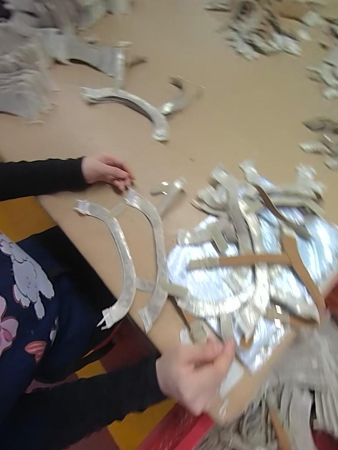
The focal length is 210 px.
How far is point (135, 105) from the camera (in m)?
0.51
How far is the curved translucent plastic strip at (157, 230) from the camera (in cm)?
38.4
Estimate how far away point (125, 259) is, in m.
0.38
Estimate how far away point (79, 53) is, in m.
0.56
